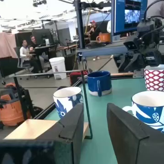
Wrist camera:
Measured in the wrist cam image, the blue-flower mug at (153, 109)'s vertical distance from the end effector's aim line is 3.3 inches down.
To be in line with the blue-flower mug at (153, 109), the fingertips should slide 4.9 inches to the right.
Depth-wise, along the approach, the blue-flower mug at (153, 109) lies in front of the fingers by 5.7 inches.
